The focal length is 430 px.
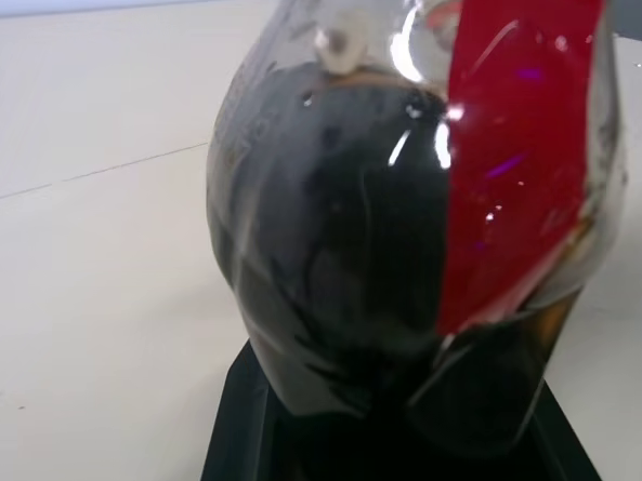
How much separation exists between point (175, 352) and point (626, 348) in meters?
0.183

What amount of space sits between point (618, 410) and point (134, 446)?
0.169 m

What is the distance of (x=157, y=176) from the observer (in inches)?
9.82

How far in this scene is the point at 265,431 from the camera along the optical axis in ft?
0.203

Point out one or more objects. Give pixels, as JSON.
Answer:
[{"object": "drink", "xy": [340, 266]}, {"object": "bottle", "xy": [416, 211]}, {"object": "red label", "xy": [513, 135]}]

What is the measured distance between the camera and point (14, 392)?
0.476 feet

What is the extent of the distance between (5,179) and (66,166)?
1.21 inches

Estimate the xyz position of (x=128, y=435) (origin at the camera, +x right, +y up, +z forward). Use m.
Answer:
(-0.061, -0.062, 0.137)

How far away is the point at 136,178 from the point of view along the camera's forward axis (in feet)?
0.812

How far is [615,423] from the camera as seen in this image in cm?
15.1

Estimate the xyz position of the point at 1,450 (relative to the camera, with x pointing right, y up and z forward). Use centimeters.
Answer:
(-9.7, -6.4, 13.1)

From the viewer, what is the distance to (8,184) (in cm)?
23.8

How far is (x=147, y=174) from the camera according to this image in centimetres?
25.1

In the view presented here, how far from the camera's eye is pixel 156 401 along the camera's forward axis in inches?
5.74
